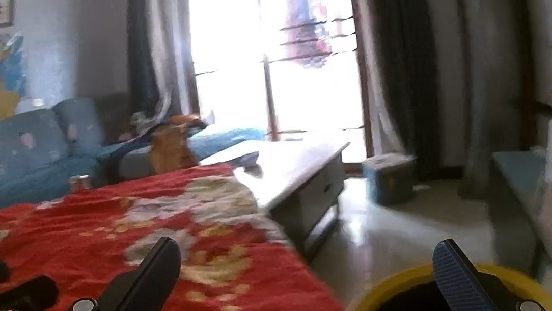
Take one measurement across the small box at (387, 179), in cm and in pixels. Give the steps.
True size: about 29.9 cm
Endpoints: (365, 179), (414, 179)
Apparent size = 414 - 365 = 49 px
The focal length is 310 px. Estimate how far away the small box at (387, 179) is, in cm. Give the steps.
Distance from the camera = focal length * true size / apparent size = 310 * 29.9 / 49 = 189.2 cm
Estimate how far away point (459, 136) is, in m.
1.926
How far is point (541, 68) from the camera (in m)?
1.310
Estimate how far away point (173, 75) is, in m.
2.687
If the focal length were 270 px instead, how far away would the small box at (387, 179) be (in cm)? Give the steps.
Distance from the camera = focal length * true size / apparent size = 270 * 29.9 / 49 = 164.8 cm
